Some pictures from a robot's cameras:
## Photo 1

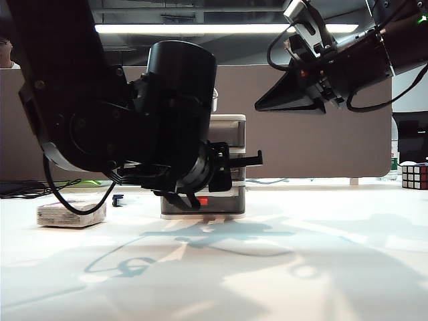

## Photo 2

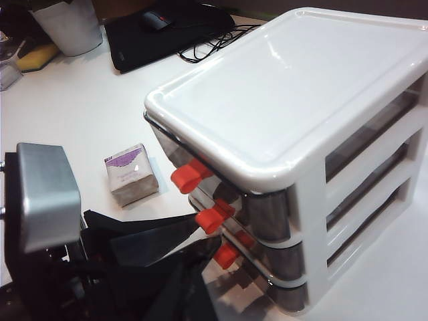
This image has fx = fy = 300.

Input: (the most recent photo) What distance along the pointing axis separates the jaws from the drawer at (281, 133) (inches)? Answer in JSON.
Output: {"answer_in": 3.0}
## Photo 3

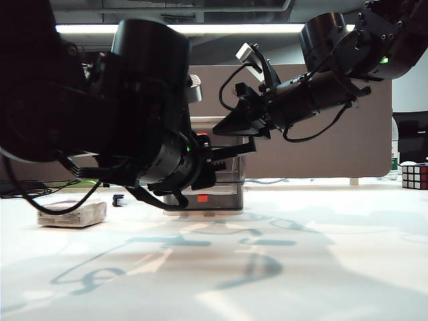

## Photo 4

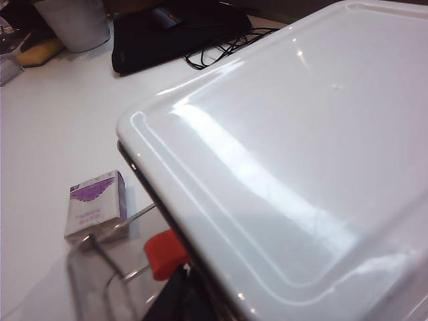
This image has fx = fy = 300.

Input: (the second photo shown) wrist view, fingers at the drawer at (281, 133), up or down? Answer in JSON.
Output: {"answer": "up"}
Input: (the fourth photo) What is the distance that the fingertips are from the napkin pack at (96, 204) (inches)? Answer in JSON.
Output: {"answer_in": 8.9}
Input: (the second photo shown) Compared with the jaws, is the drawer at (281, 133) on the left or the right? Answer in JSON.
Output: {"answer": "right"}
